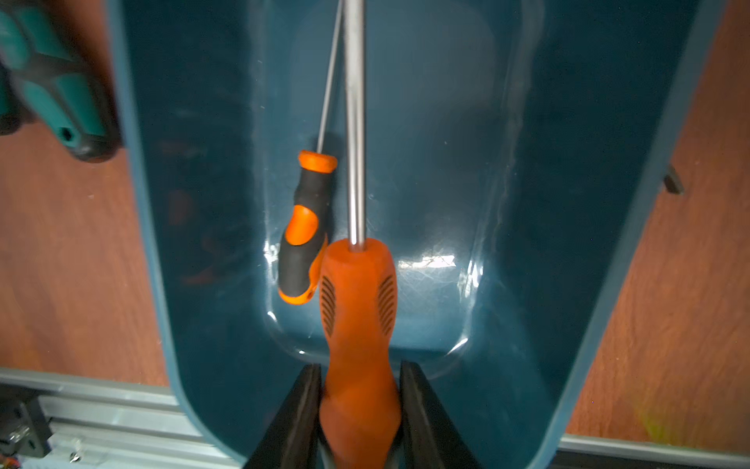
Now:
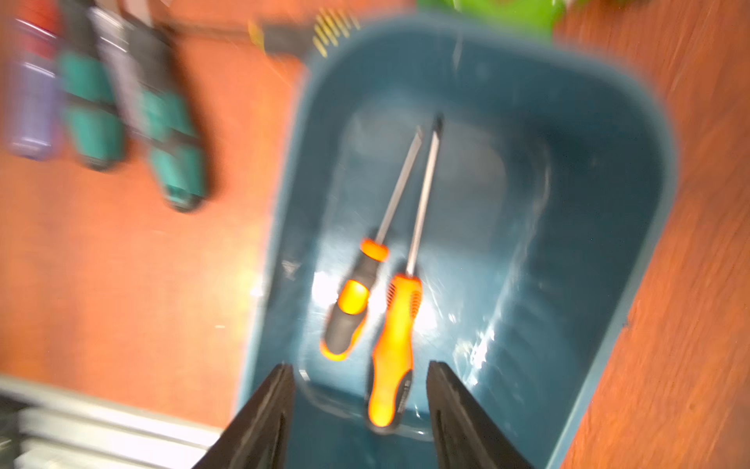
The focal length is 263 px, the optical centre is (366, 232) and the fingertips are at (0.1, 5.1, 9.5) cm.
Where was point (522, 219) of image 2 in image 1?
[510, 75]
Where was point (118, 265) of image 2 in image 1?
[65, 241]
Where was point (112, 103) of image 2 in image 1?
out of view
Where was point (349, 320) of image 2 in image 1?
[298, 253]
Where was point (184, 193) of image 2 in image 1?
[78, 134]
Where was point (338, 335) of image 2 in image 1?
[290, 273]
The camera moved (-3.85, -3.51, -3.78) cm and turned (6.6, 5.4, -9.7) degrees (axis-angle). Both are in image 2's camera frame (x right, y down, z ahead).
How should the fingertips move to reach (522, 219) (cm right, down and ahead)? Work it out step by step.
In image 1: (510, 75)
Lens distortion: small, but non-square pixels can throw off triangulation
Depth by eye: about 17.5 cm
Right of the camera = (x - centre x) * depth / focal length = (522 - 366) * 17.5 / 263 = 10.4 cm
Down from the camera = (y - centre y) * depth / focal length = (219 - 232) * 17.5 / 263 = -0.9 cm
From the fingertips = (right, down, depth) - fingertips = (10.4, -0.9, 17.5) - (0.1, 5.1, 9.5) = (10.3, -6.0, 8.0) cm
If I closed now, would that point be between the fingertips? no
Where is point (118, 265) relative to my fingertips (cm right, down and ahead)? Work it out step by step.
In image 1: (65, 241)
Lens distortion: small
Corrected for the turn = (65, 241) rotated by (-6.6, -5.4, 9.7) degrees = (2, 215)
Parallax in x = 2 - 118 = -116 px
Pixels from centre = 2 - 366 = -364 px
Depth = (focal length * move right - pixels from centre * move ahead) / parallax = (263 * (-3.85) - (-364) * (-3.78)) / (-116) = (-1012.55 - 1375.92) / (-116) = -2388.47 / (-116) = 20.6 cm
Right of the camera: about -19.4 cm
Down from the camera: about 2.4 cm
From the fingertips = (right, down, depth) - fingertips = (-19.4, 2.4, 20.6) - (0.1, 5.1, 9.5) = (-19.5, -2.7, 11.1) cm
If I closed now, would that point be between the fingertips? no
